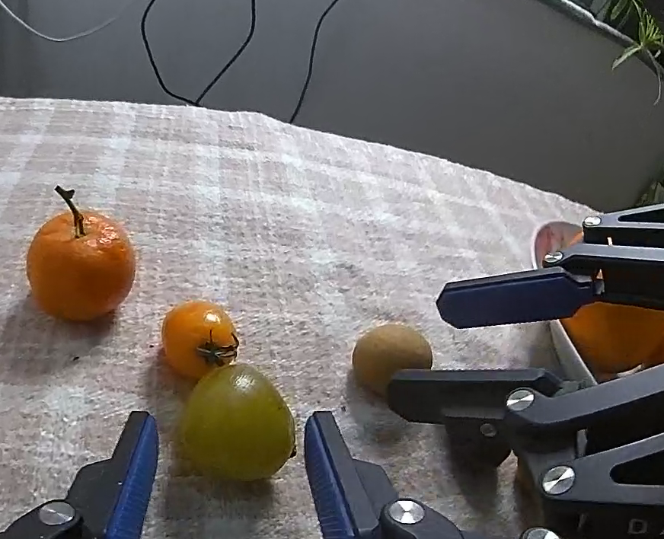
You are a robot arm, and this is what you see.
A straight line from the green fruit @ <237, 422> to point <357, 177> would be 19cm long.
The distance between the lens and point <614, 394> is 9cm.
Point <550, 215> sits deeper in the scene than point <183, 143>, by 12cm.
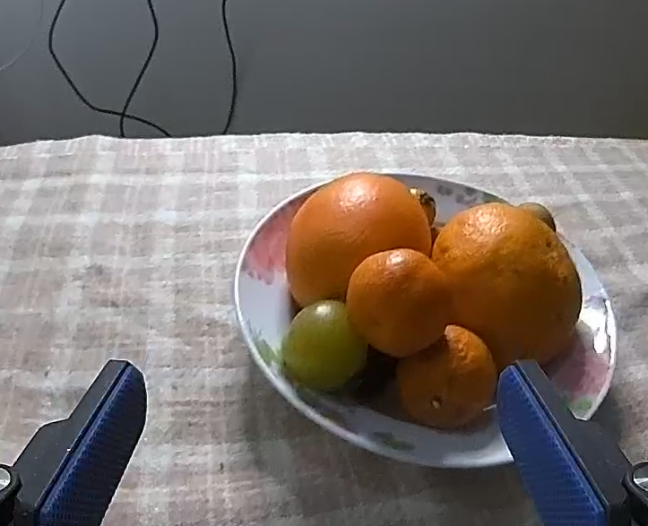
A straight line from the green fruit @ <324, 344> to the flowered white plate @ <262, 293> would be 5cm long.
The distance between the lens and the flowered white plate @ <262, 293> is 24cm.
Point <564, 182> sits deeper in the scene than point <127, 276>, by 11cm.
